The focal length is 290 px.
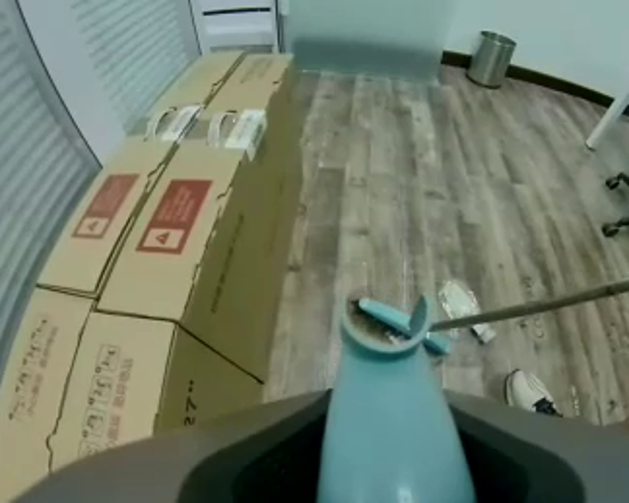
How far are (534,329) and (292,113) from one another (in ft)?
3.007

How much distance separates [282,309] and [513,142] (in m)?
1.295

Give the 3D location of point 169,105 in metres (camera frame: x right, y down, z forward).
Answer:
(-0.305, -0.292, 0.551)

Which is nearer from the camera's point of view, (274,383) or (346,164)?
(274,383)

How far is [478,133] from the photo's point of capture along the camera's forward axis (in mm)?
1190

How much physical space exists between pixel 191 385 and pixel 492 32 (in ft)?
7.226

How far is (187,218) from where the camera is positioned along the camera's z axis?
1.257 feet

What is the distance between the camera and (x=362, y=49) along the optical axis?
4.642 feet

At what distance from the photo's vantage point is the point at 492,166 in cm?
105.7

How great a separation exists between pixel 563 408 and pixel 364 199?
89.9cm

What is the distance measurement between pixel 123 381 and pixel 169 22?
30.30 inches

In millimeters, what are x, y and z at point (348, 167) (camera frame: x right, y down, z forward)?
(122, -316, 1072)

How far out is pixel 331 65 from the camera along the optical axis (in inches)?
60.09

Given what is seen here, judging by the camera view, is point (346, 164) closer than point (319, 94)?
Yes

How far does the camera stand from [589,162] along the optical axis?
1.080 m

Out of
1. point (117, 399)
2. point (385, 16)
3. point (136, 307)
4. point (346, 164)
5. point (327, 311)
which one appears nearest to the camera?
point (117, 399)

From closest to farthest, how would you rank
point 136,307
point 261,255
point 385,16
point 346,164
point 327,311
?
point 136,307
point 261,255
point 327,311
point 346,164
point 385,16

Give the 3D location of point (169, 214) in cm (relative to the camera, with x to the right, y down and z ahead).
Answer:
(-19.7, -4.9, 38.9)

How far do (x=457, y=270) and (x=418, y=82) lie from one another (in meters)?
1.248

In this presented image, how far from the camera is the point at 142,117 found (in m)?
0.544

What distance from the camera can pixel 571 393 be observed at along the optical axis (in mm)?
571

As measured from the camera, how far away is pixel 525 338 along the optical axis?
67.5cm
